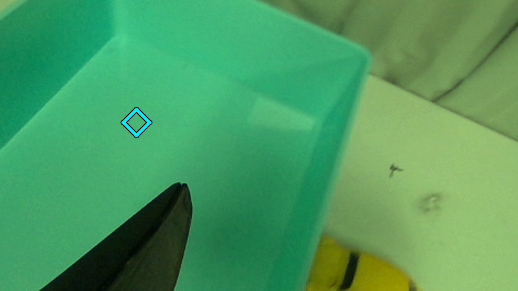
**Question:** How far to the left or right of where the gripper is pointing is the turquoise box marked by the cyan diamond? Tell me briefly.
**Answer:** It's 16.9cm left.

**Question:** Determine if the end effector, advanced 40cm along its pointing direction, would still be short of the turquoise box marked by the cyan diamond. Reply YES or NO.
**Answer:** NO

